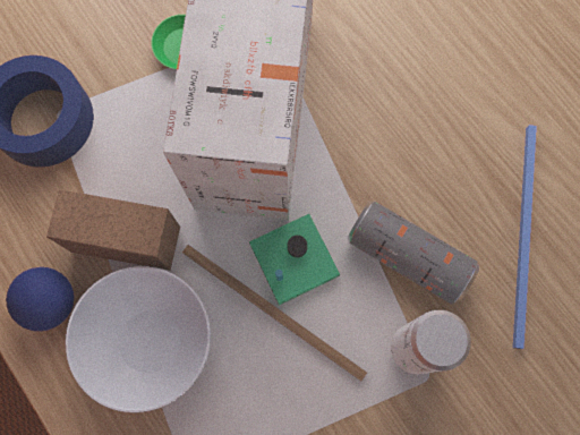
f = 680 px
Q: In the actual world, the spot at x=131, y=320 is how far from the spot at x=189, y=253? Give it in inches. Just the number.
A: 4
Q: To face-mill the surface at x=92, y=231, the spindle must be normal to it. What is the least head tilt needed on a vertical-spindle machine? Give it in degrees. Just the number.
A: 0
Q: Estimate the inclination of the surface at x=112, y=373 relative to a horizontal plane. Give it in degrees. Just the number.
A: 38
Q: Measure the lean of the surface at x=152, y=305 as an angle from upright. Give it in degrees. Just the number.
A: 60
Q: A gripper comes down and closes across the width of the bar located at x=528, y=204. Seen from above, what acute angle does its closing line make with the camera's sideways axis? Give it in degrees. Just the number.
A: 9
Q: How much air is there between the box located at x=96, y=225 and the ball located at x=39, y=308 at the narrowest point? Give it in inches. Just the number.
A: 1
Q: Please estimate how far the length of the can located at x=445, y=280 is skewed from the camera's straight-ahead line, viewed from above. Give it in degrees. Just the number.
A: 57
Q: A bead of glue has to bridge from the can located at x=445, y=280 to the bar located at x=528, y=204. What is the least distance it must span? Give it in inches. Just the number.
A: 2
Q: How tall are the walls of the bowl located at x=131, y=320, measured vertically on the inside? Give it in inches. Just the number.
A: 2
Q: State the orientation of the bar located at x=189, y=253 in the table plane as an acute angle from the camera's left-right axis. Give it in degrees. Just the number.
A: 35
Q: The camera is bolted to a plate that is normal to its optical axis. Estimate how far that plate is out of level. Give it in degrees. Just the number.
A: 14
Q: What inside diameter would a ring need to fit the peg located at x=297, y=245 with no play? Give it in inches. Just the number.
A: 1
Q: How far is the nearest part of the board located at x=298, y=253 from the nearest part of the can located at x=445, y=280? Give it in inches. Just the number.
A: 1
